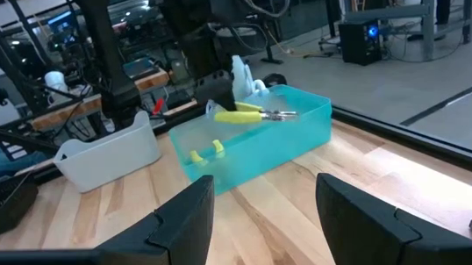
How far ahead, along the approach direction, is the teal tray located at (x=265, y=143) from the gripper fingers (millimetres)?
around 299 mm
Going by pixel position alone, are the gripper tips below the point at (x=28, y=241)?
no
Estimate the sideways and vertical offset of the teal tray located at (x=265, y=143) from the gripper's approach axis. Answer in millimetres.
right by 22 mm; down by 95 mm
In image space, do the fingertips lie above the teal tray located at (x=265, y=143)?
no
